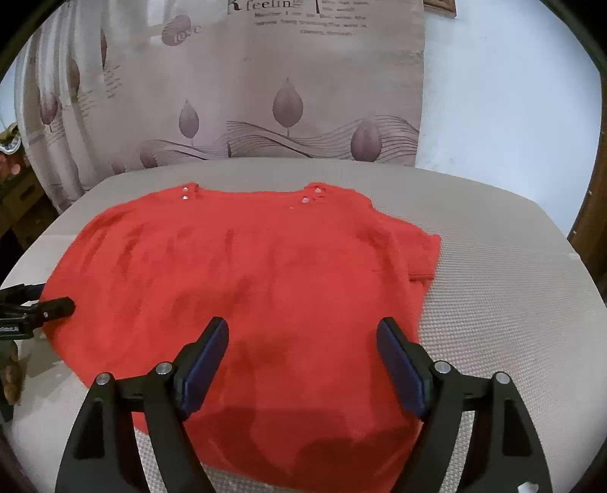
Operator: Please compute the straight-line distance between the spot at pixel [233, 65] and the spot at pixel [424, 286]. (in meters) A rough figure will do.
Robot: 0.42 meters
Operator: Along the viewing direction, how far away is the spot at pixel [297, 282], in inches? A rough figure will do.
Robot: 6 inches
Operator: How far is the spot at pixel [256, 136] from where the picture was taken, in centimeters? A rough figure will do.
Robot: 39 centimeters
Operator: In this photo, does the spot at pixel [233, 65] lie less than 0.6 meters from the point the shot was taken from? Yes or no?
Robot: yes
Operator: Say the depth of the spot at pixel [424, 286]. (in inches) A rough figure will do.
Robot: 6 inches
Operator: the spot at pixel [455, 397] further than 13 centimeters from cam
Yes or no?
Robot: no
